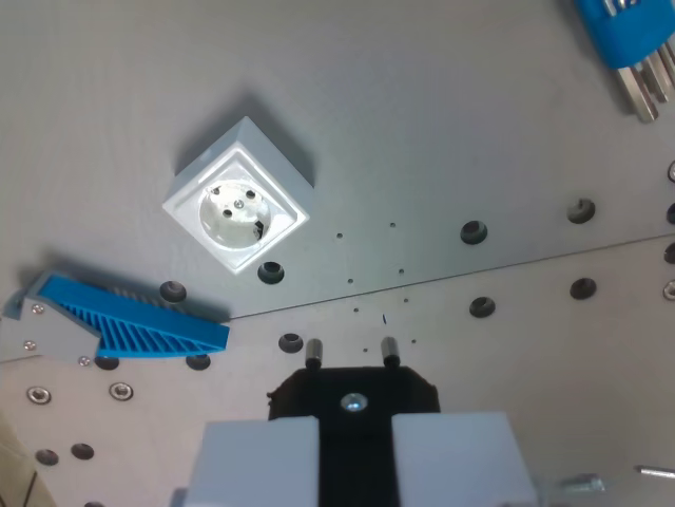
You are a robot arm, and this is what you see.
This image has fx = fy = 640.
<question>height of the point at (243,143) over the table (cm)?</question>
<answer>Its height is 4.1 cm.</answer>
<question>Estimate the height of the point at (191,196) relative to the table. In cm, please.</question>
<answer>Its height is 5.1 cm.</answer>
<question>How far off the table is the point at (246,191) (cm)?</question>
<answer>Its height is 3.4 cm.</answer>
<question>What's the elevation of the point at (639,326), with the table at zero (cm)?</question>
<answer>It's 0.0 cm up.</answer>
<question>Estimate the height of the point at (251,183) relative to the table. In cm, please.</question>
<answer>Its height is 4.9 cm.</answer>
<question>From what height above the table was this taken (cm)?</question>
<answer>The camera is at 38.0 cm.</answer>
